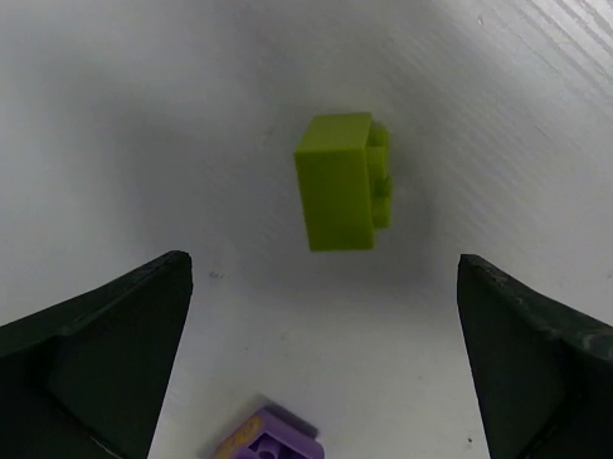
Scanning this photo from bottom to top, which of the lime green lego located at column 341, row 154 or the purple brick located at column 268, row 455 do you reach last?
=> the lime green lego
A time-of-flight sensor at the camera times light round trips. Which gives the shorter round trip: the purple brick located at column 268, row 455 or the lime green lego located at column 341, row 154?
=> the lime green lego
